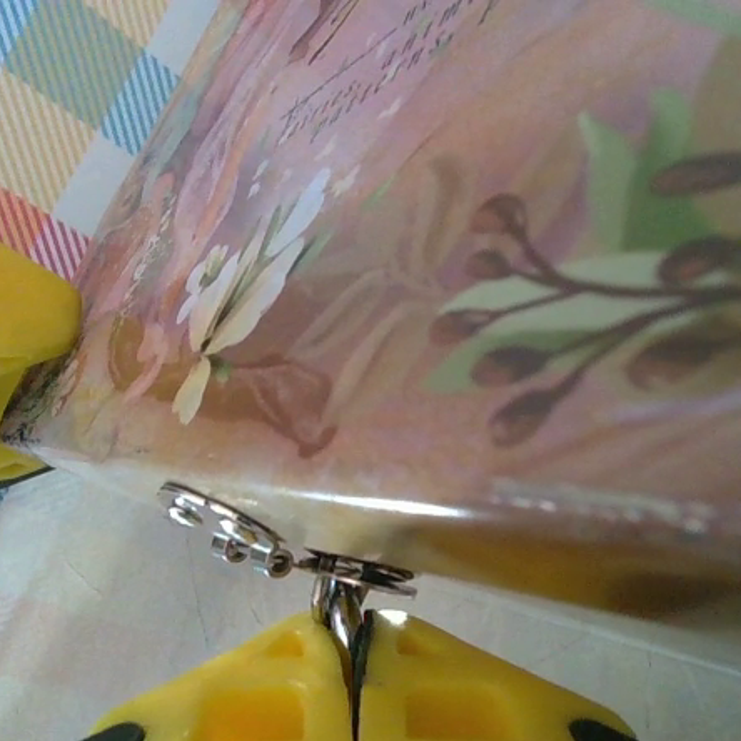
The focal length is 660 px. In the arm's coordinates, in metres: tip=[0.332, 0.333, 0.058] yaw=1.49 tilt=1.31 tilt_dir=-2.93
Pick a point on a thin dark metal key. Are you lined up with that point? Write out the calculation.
Thin dark metal key: at (342, 614)
Where the gripper would land, going straight down: (540, 715)
Error right in the picture ≈ 0.007 m (as if seen from straight overhead; perspective puts the point's pixel left of the landing spot)
Error up in the picture ≈ 0.001 m
Picture right, in the arm's axes = (cos(yaw), sin(yaw)) = (cos(1.49), sin(1.49)) = (0.081, 0.997)
Picture up, in the arm's axes = (-sin(yaw), cos(yaw)) = (-0.997, 0.081)
Move = error right * picture right + error up * picture up = 0.007 * (0.081, 0.997) + 0.001 * (-0.997, 0.081) = (0.000, 0.007) m
Goal = tip + move = (0.332, 0.333) + (0.000, 0.007) = (0.332, 0.340) m
Length of the move = sqrt(0.000^2 + 0.007^2) = 0.007 m
Lined up (within 0.02 m)? 0.007 < 0.02, so yes
